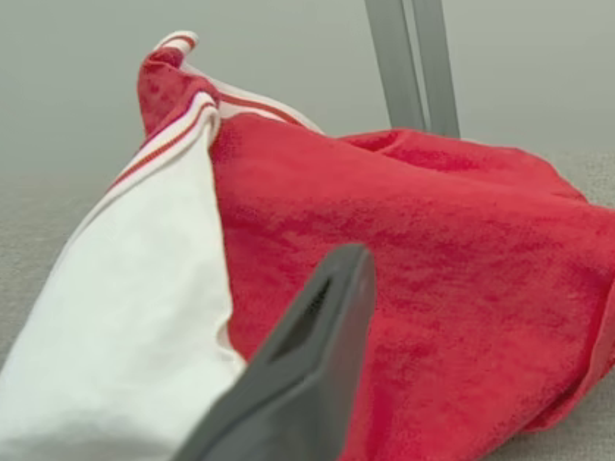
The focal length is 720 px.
> Could you estimate how far the spot at pixel x=442, y=50 is from the camera? No need to be exact. Tell me briefly.
That's 0.75 m.
> depth of the spot at pixel x=79, y=110 relative to the spot at pixel x=347, y=30, how much more
No need to be exact. Tell me briefly.
Close to 0.16 m.
> Estimate the depth separation of the spot at pixel x=325, y=68 relative to the spot at pixel x=5, y=288. No need to be exact. Tell me briefly.
The spot at pixel x=325, y=68 is 0.37 m farther back.
> What's the camera depth reading for the spot at pixel x=551, y=458? No need to be exact. Tell me briefly.
0.23 m.
> Looking at this photo, what's the depth of the spot at pixel x=347, y=210? No need to be exact. Tell me briefly.
Somewhere near 0.23 m.
> How far are the spot at pixel x=5, y=288 and the spot at pixel x=442, y=50 from each other? No need to be exact. Tell me briefly.
~0.49 m
